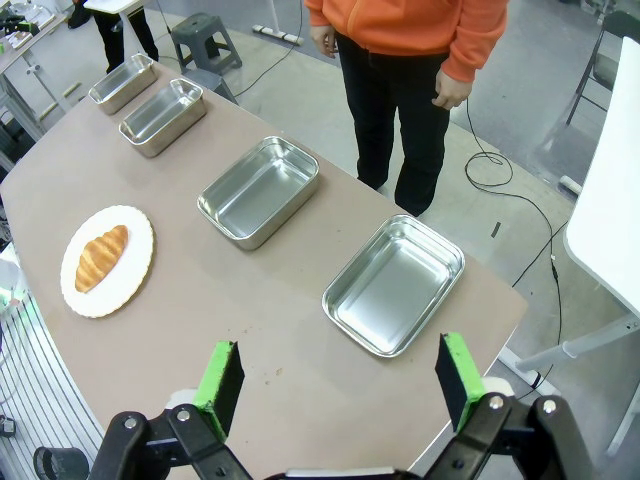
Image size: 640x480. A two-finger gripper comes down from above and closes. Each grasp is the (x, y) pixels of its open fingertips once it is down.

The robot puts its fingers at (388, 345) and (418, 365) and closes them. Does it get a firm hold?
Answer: No

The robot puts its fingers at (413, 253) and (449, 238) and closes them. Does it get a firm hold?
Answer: Yes

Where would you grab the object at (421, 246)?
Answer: [[414, 306], [443, 324]]

